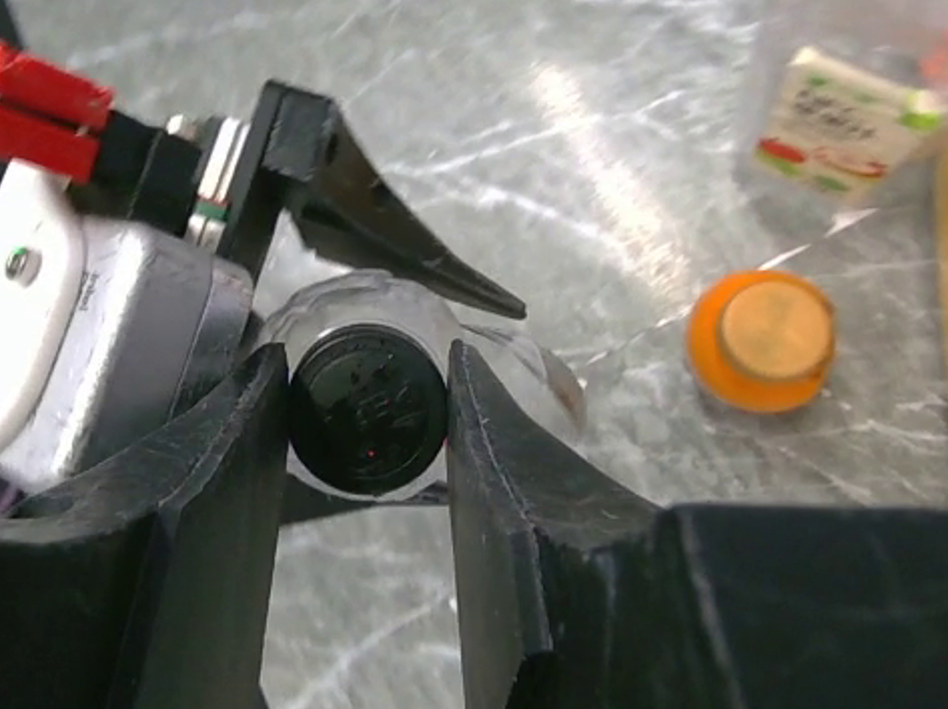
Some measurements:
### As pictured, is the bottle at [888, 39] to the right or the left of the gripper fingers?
Right

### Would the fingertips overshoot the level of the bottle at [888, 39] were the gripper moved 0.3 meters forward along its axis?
Yes

